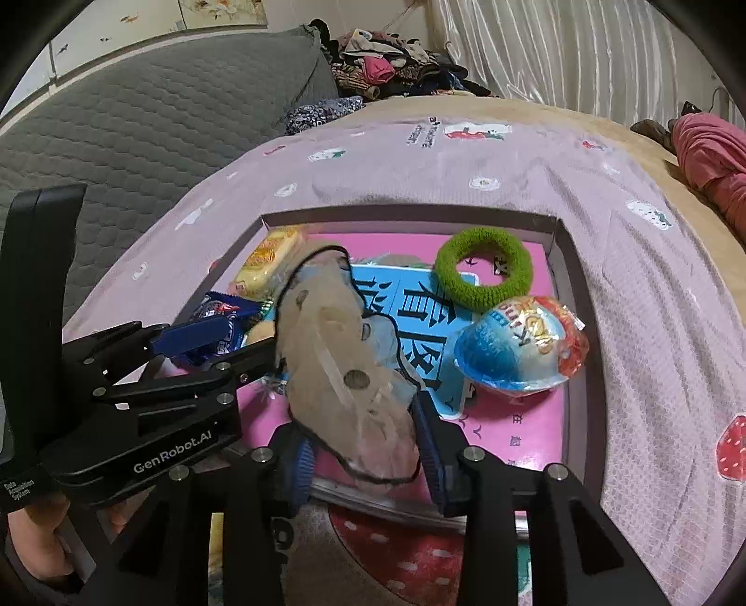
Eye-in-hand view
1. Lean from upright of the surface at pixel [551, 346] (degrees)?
53 degrees
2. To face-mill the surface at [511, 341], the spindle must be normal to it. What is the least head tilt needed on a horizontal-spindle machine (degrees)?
62 degrees
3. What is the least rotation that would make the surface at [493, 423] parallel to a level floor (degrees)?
4 degrees
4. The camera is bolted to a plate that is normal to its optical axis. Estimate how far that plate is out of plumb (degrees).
47 degrees
